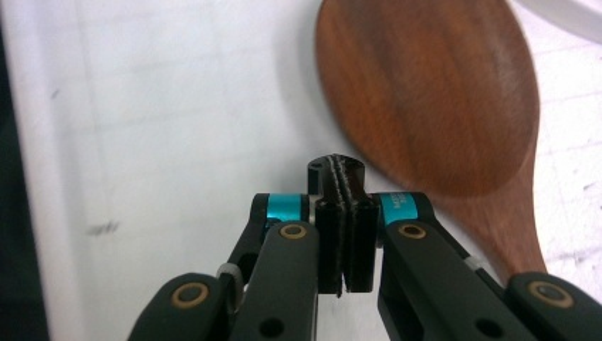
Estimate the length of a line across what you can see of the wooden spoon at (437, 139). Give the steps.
Actual size: about 7.1 cm
Edge pixels: (352, 143), (536, 135)
Apparent size = sqrt((536 - 352)^2 + (143 - 135)^2) = 184 px
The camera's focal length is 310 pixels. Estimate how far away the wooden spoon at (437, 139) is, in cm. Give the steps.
Depth = focal length * actual size / apparent size = 310 * 7.1 / 184 = 12.0 cm
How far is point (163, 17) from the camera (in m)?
0.111
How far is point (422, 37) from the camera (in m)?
0.115
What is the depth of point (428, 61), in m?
0.115
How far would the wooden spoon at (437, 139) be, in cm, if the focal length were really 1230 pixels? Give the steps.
Depth = focal length * actual size / apparent size = 1230 * 7.1 / 184 = 47.5 cm
